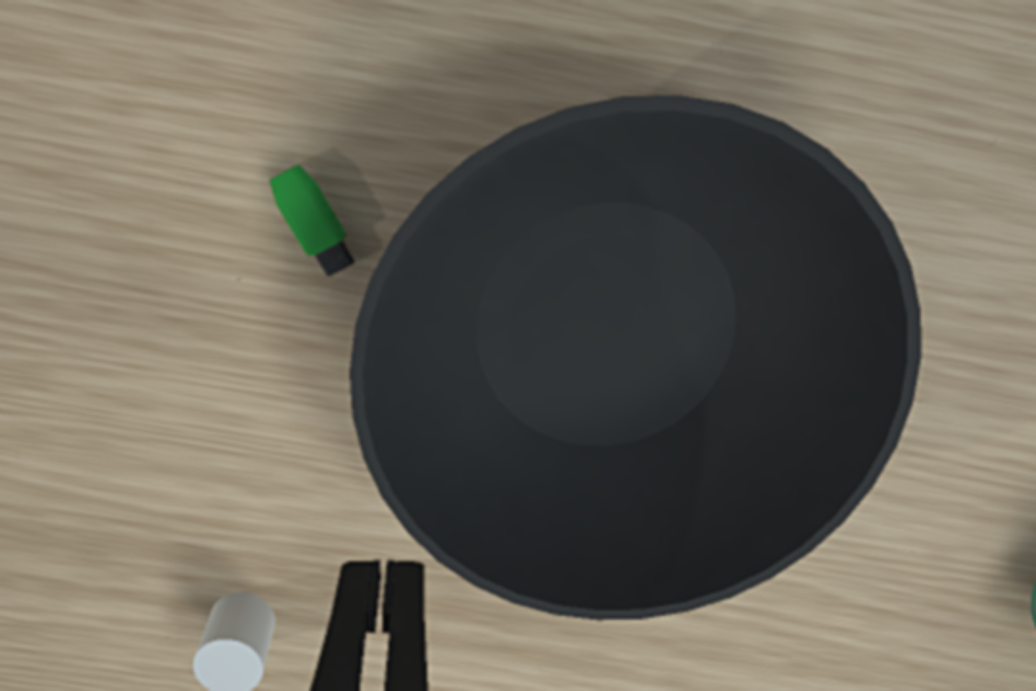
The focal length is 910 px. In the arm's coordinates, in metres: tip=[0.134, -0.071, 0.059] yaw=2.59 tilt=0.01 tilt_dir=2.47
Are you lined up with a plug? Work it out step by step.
Plug: pixel (311, 219)
Where the gripper would land: (398, 406)
Error right in the image ~ -0.022 m
Error up in the image ~ 0.041 m
Image right, in the arm's axes = (cos(yaw), sin(yaw)) = (cos(2.59), sin(2.59)) = (-0.852, 0.524)
Image up, in the arm's axes = (-sin(yaw), cos(yaw)) = (-0.524, -0.852)
Move = error right * image right + error up * image up = -0.022 * (-0.852, 0.524) + 0.041 * (-0.524, -0.852) = (-0.003, -0.046) m
Target = tip + move = (0.134, -0.071) + (-0.003, -0.046) = (0.131, -0.117) m
Distance to move = sqrt((-0.003)**2 + (-0.046)**2) = 0.046 m
Lined up (within 0.02 m)? 0.046 >= 0.02, so no
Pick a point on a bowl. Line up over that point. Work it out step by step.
Bowl: pixel (635, 357)
Where the gripper would land: (398, 406)
Error right in the image ~ 0.062 m
Error up in the image ~ 0.004 m
Image right, in the arm's axes = (cos(yaw), sin(yaw)) = (cos(2.59), sin(2.59)) = (-0.852, 0.524)
Image up, in the arm's axes = (-sin(yaw), cos(yaw)) = (-0.524, -0.852)
Move = error right * image right + error up * image up = 0.062 * (-0.852, 0.524) + 0.004 * (-0.524, -0.852) = (-0.055, 0.029) m
Target = tip + move = (0.134, -0.071) + (-0.055, 0.029) = (0.079, -0.042) m
Distance to move = sqrt((-0.055)**2 + 0.029**2) = 0.062 m
Lined up before the move (within 0.02 m)? 0.062 >= 0.02, so no
